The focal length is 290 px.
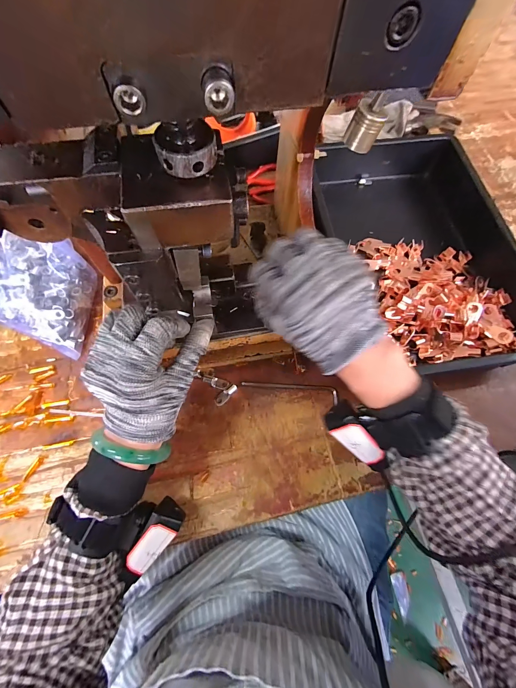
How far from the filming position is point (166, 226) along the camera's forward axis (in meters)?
0.152

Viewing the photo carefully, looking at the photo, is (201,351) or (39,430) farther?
(39,430)

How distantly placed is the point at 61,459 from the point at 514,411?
54.7 centimetres

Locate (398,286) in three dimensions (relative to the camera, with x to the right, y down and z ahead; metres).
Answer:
(0.200, -0.082, 0.412)

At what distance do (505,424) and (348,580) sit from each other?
28.8 cm

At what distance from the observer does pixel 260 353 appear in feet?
1.193

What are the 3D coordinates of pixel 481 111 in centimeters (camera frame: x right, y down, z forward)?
(45.3, -47.0, 58.6)

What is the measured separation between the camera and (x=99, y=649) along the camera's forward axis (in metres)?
0.246

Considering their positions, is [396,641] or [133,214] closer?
[133,214]

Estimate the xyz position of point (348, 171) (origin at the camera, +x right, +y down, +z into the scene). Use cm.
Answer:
(15.0, -28.7, 48.2)

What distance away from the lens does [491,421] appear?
354mm

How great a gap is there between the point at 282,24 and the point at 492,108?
30.70 inches

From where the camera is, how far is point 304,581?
0.356 metres

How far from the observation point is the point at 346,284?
21.1cm

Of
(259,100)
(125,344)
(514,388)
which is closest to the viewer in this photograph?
(259,100)

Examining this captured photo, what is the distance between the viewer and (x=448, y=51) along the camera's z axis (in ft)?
0.356

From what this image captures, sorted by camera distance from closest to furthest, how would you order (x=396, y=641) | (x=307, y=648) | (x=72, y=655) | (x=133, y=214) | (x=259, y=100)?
(x=259, y=100)
(x=133, y=214)
(x=72, y=655)
(x=307, y=648)
(x=396, y=641)

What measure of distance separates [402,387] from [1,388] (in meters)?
0.445

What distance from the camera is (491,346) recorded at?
36.6 cm

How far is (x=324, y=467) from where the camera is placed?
1.089ft

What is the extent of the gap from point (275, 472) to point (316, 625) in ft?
0.592

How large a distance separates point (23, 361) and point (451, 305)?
563mm

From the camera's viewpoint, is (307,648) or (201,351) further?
(307,648)
